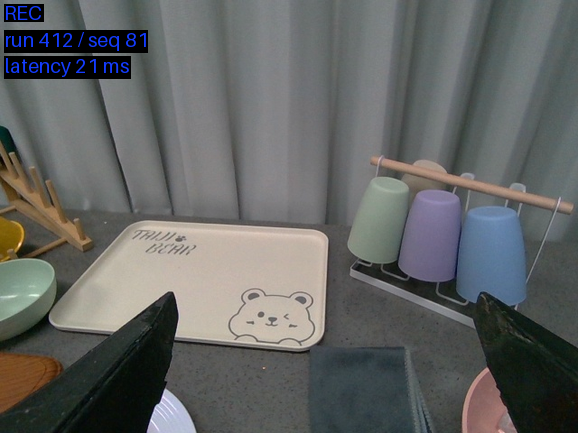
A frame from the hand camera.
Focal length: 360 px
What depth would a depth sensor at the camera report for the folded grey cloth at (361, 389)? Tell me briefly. It's about 0.39 m away.
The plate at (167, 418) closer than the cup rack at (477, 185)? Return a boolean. true
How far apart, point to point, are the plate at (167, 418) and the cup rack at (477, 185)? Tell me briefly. My estimate is 0.44 m.
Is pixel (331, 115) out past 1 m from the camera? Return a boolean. false
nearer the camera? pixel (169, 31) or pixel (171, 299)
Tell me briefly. Pixel (171, 299) sits closer.
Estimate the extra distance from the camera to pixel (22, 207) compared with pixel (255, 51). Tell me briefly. About 0.17 m.
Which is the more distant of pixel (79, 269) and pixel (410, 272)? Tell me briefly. Pixel (79, 269), I'd say.
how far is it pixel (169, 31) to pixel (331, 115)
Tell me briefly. ~0.29 m
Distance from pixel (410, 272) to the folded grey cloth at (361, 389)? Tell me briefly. Just about 0.17 m.
